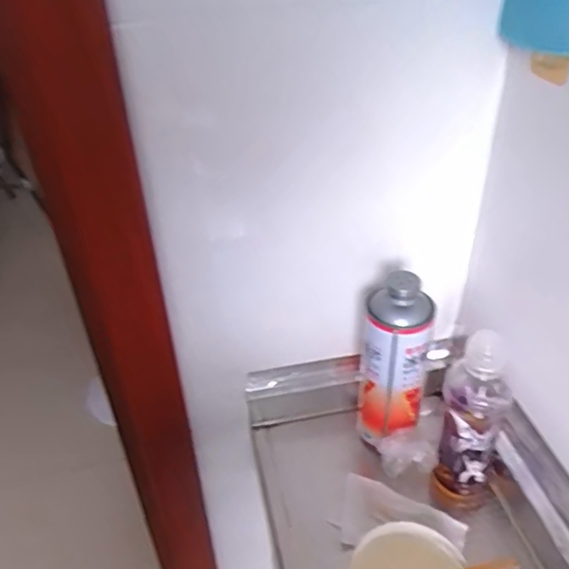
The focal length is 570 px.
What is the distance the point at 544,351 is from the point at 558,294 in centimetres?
7.0

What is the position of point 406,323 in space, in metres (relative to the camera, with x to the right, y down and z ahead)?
(0.138, 0.045, 0.645)

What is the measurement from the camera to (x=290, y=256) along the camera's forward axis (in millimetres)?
867

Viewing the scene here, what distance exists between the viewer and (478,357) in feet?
1.929

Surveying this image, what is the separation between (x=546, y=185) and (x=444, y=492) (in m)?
0.385

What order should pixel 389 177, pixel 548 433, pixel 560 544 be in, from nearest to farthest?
pixel 560 544 < pixel 548 433 < pixel 389 177

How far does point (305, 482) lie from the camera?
2.752ft

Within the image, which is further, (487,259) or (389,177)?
(389,177)

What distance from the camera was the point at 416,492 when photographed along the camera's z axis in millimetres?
728

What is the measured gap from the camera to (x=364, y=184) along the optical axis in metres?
0.815

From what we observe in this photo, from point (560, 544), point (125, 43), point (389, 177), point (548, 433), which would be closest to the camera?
point (125, 43)

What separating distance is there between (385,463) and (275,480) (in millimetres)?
215

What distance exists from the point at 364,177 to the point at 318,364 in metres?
0.273

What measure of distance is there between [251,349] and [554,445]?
0.450m

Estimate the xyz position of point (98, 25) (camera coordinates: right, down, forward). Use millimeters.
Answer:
(-230, -320, 703)

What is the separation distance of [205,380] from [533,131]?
59.0 centimetres

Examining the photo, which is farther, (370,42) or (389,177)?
(389,177)

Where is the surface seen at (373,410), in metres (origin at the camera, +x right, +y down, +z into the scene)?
(0.112, 0.159, 0.720)

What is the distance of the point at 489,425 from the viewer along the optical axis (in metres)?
0.616

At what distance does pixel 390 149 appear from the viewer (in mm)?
775

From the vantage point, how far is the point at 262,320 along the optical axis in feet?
2.941

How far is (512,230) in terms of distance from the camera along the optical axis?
67.9 centimetres

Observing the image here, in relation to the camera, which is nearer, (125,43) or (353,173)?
(125,43)
